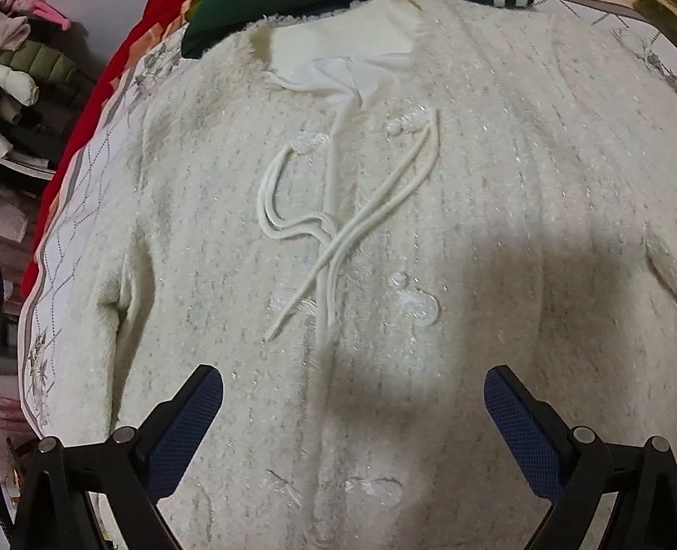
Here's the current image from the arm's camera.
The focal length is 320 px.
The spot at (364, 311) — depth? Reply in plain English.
Along the camera's viewing axis, the spot at (364, 311) is 201 mm out.

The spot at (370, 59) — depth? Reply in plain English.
Along the camera's viewing axis, the spot at (370, 59) is 232 mm out.

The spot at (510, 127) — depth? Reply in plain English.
Along the camera's viewing axis, the spot at (510, 127) is 185 mm out.

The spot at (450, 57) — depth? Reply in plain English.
Along the camera's viewing axis, the spot at (450, 57) is 208 mm out.

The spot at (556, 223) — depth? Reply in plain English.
Along the camera's viewing axis, the spot at (556, 223) is 166 mm out.

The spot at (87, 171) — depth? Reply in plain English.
Along the camera's viewing axis, the spot at (87, 171) is 394 mm out.

